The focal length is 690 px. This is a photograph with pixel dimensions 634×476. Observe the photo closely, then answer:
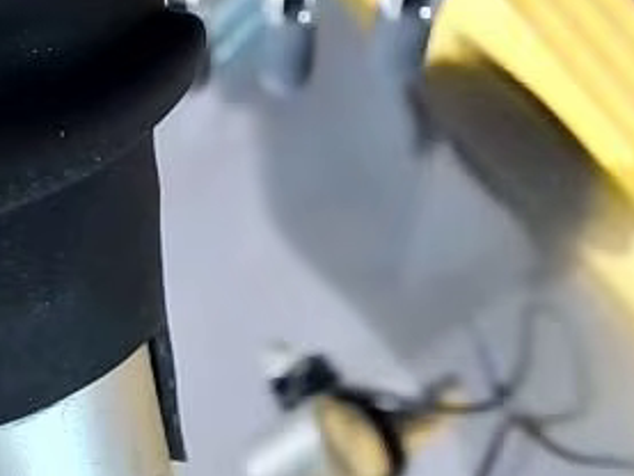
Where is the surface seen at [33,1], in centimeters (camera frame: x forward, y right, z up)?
(5.4, -2.4, 2.0)

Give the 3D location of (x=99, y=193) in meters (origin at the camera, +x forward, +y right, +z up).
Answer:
(0.074, -0.024, 0.005)

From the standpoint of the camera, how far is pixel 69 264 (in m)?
0.077

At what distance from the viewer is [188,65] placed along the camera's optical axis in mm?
75

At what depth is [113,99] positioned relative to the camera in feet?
0.214

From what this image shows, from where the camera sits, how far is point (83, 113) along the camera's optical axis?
0.063 metres

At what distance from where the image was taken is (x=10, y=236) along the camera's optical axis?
70mm

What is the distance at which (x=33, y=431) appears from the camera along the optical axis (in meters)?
0.085

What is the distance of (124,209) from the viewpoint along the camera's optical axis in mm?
79

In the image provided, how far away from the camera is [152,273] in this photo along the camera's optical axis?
9.1 cm

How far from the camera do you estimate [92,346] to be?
0.084 metres
